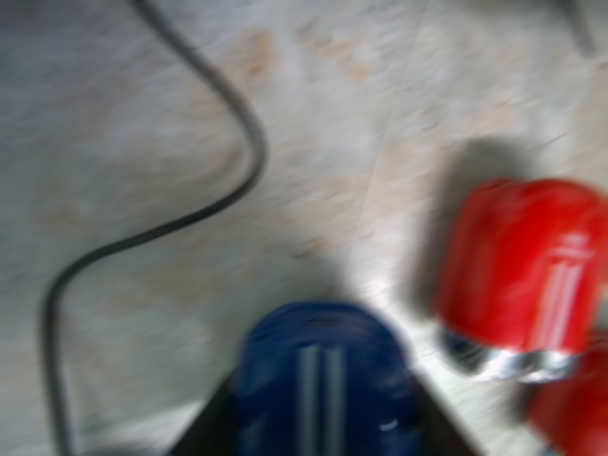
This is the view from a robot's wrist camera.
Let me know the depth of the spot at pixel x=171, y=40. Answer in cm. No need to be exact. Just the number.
8
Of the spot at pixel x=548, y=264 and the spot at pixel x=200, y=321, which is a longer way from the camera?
spot at pixel x=200, y=321
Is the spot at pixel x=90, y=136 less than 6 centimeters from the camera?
No
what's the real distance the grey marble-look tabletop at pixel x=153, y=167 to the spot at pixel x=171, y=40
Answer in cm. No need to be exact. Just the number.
4
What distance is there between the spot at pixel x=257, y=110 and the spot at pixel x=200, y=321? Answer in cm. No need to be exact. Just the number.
7
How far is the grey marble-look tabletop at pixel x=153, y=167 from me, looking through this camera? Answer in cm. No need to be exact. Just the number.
9
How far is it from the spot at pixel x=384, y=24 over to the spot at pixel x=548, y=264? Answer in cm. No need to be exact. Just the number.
9
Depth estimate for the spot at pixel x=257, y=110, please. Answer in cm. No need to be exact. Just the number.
9
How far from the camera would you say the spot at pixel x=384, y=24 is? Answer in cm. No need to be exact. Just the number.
9
